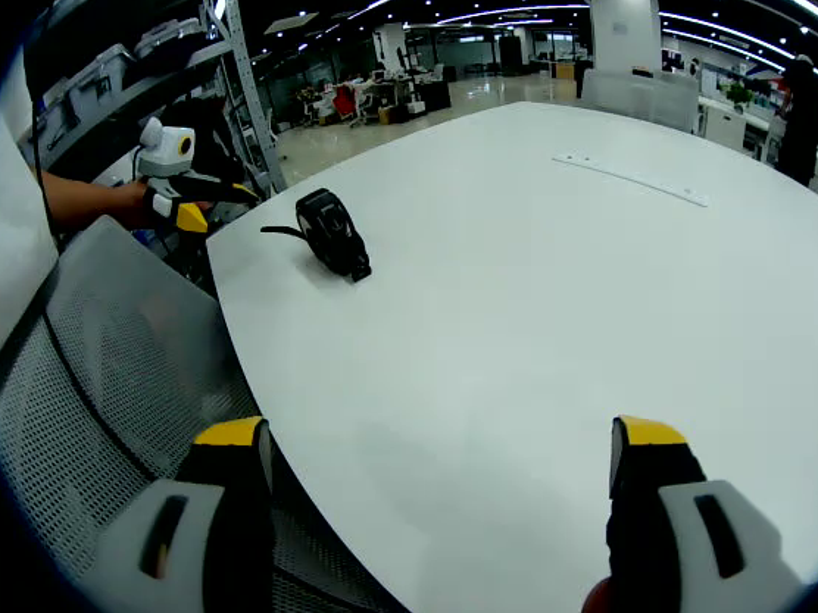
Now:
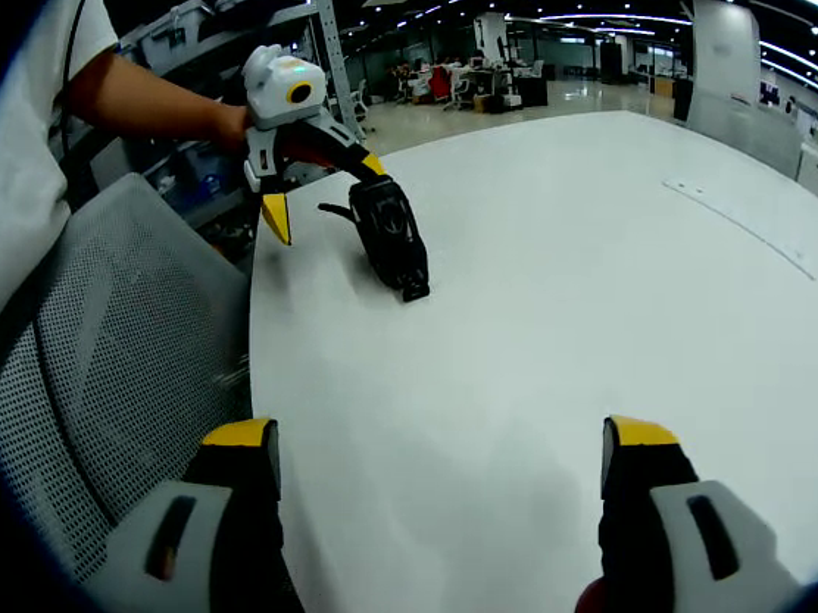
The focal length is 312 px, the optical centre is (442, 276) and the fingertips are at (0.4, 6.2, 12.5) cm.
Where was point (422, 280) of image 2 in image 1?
[364, 263]
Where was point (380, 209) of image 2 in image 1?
[324, 213]
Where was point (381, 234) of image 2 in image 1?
[328, 232]
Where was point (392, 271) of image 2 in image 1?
[339, 260]
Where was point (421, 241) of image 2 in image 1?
[358, 235]
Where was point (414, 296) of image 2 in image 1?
[360, 276]
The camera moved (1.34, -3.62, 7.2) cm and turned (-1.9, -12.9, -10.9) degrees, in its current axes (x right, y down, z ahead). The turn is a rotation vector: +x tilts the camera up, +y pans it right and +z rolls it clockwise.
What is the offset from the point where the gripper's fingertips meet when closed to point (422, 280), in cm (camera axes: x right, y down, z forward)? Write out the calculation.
In image 1: (364, 263)
Lens distortion: small
Corrected for the turn = (364, 263) rotated by (1.9, 12.9, 10.9) degrees = (440, 246)
Parallax in y = 246 - 280 = -34 px
Pixels from centre = 246 - 276 = -30 px
Depth = (focal length × move down - pixels from centre × move ahead) / parallax = (312 × (-3.62) - (-30) × 7.2) / (-34) = (-1129.44 - (-216)) / (-34) = -913.44 / (-34) = 26.9 cm
Right of the camera = (x - centre x) × depth / focal length = (422 - 442) × 26.9 / 312 = -1.7 cm
Down from the camera = (y - centre y) × depth / focal length = (280 - 276) × 26.9 / 312 = 0.3 cm
Offset = (right, down, depth) - fingertips = (-1.7, 0.3, 26.9) - (0.4, 6.2, 12.5) = (-2.1, -5.9, 14.4) cm
Would closing now pinch that exact spot? no
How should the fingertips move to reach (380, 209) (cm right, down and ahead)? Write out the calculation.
In image 1: (324, 213)
Lens distortion: too large to triangulate
Depth by eye ≈ 24.6 cm
Right of the camera ≈ -5.1 cm
Down from the camera ≈ -5.5 cm
Offset = (right, down, depth) - fingertips = (-5.1, -5.5, 24.6) - (0.4, 6.2, 12.5) = (-5.5, -11.7, 12.1) cm
Would closing now pinch that exact spot? no
